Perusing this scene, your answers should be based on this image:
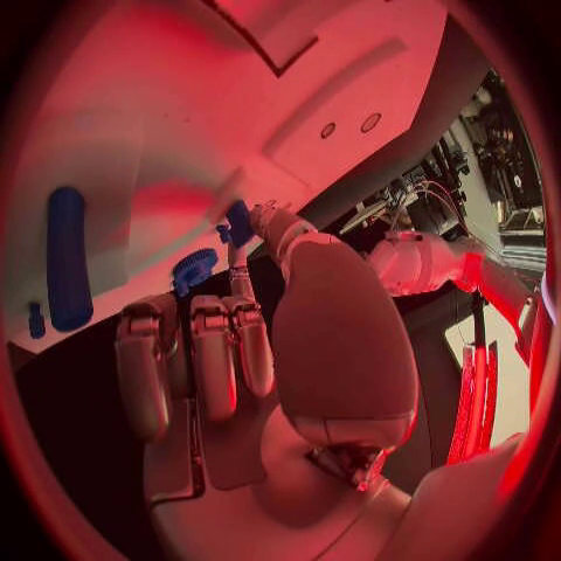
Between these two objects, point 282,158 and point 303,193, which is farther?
point 303,193

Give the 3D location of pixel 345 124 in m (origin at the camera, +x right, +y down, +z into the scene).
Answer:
(0.052, -0.094, 0.091)

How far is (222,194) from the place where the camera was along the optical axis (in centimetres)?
10.8

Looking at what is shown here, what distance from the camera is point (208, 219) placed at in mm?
128

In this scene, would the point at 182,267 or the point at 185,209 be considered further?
the point at 182,267

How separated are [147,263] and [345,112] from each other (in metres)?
0.19

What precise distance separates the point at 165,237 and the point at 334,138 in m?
0.15

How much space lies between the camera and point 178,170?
69 millimetres

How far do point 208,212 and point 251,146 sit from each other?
0.06 m

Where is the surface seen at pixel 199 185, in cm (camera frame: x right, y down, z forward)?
(-5.0, -4.9, 8.9)

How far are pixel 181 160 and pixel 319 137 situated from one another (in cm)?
9.3

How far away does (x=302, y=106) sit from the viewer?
0.235ft

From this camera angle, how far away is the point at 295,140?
9.0cm

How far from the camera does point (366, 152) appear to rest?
6.29 inches

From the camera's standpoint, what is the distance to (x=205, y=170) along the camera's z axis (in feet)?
0.27

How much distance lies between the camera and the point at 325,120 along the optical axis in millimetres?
82

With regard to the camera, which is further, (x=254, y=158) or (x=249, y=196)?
(x=249, y=196)

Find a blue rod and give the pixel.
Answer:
(68, 256)
